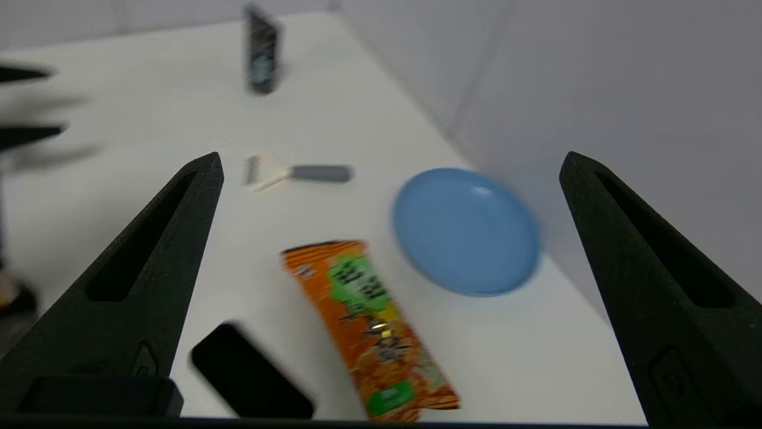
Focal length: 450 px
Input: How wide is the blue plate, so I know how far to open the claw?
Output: around 0.20 m
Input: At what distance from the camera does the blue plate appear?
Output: around 0.61 m
